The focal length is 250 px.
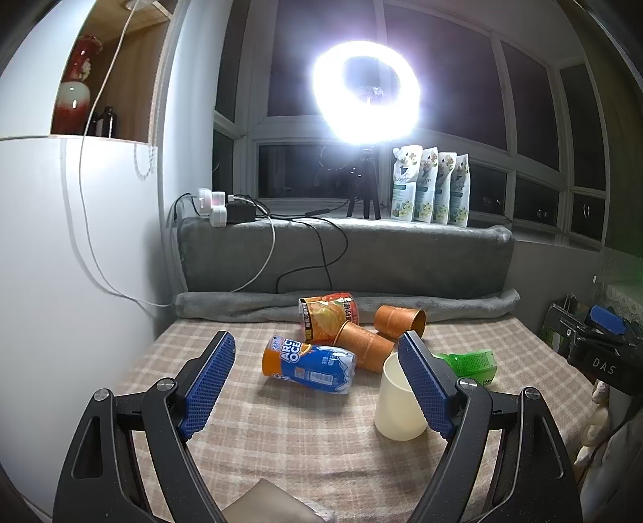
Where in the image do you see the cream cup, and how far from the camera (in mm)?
(396, 402), 209 mm

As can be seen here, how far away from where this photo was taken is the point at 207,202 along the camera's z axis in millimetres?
456

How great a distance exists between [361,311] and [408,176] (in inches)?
15.90

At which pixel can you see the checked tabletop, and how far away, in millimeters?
[281, 443], 227 millimeters

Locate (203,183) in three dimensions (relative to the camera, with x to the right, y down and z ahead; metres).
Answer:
(-0.352, -0.259, 0.676)

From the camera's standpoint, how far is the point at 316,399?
30.0 centimetres

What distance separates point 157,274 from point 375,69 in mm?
756

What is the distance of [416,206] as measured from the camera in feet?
2.168

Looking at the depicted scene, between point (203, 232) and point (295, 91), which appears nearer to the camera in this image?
point (203, 232)

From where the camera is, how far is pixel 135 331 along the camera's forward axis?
0.385 meters

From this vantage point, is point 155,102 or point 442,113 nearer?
point 155,102

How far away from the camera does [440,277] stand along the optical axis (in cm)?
51.4

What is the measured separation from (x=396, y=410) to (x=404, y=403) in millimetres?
16

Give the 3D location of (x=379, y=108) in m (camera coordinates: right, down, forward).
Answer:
(0.156, -0.393, 0.506)

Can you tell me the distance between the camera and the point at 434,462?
186mm

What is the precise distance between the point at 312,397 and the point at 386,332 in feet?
0.636

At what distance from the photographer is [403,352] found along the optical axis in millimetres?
102

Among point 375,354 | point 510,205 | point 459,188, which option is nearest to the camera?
point 375,354

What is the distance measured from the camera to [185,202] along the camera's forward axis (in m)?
0.563
